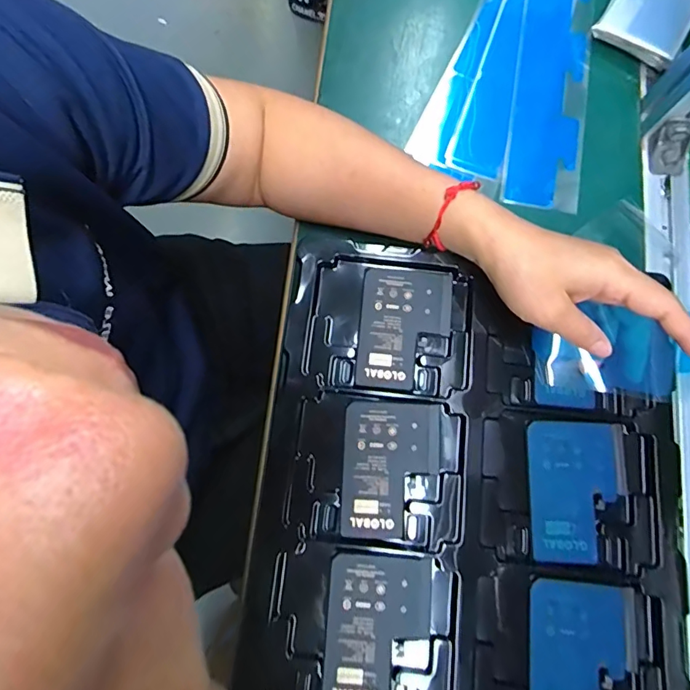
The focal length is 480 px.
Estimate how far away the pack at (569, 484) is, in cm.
33.0
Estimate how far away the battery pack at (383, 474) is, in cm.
33.4
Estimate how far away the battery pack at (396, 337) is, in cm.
35.7
